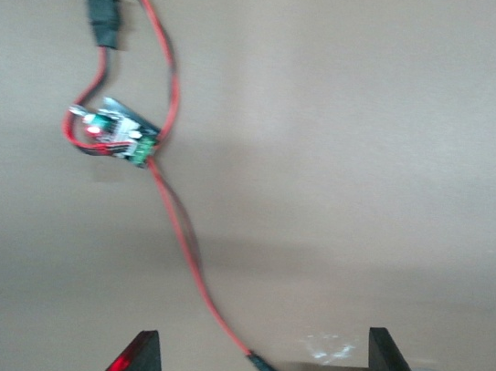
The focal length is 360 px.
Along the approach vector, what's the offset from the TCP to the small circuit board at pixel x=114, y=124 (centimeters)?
11.8
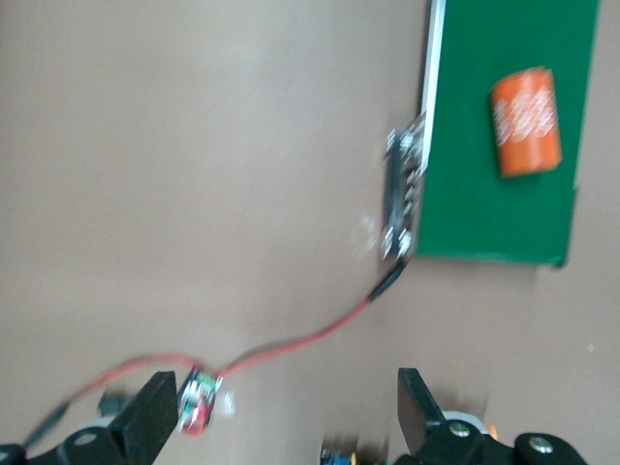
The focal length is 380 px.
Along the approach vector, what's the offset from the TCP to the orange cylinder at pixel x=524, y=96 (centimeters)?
17.4
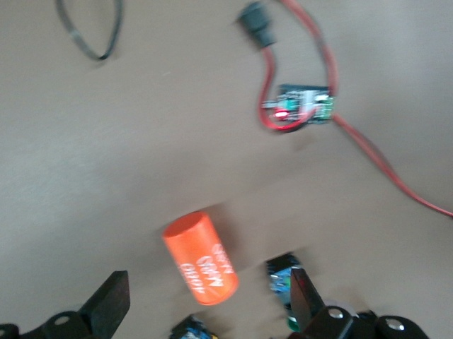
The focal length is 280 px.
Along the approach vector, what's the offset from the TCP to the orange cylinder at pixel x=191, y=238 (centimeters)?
8.4
